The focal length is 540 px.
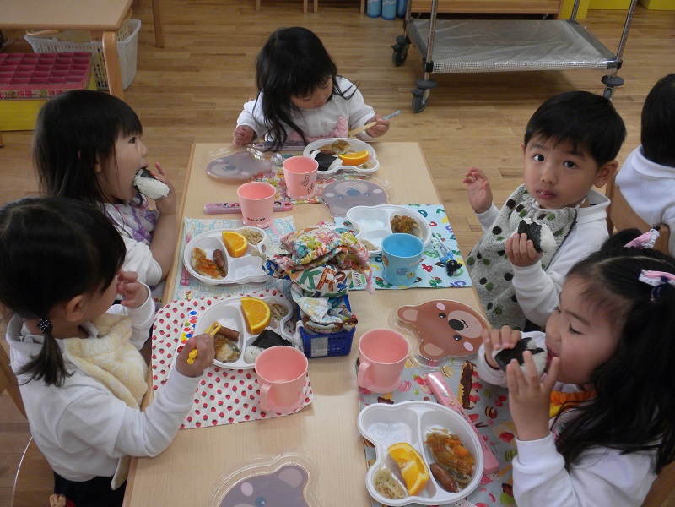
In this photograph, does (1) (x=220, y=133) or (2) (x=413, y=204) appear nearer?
(2) (x=413, y=204)

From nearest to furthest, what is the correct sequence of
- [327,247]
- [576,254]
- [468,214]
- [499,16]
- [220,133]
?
[327,247] → [576,254] → [468,214] → [220,133] → [499,16]

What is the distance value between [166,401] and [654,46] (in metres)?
5.01

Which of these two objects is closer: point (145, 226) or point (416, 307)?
point (416, 307)

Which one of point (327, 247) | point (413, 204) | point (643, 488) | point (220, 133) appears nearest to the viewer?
point (643, 488)

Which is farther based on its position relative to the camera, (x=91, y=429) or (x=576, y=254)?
(x=576, y=254)

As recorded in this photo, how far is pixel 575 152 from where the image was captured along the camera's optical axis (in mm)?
1241

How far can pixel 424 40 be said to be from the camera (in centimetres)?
356

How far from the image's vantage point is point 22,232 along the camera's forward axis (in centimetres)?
83

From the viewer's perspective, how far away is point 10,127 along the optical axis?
3102mm

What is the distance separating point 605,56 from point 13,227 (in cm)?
367

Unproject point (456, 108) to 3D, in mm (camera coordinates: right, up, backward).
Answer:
(800, 976, -3631)

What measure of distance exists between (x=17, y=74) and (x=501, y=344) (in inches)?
126

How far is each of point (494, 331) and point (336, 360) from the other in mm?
305

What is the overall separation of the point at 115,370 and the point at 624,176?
4.97 ft

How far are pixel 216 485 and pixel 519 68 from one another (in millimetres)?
3268

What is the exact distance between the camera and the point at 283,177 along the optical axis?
5.16ft

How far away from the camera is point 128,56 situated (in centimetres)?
350

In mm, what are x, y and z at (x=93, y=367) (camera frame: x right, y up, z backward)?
(-423, -198, -932)

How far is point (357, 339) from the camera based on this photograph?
43.4 inches

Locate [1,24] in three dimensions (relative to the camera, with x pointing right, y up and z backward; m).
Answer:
(-1.42, 0.97, -2.27)

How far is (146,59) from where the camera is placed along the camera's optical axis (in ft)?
13.0

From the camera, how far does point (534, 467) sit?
2.65 ft
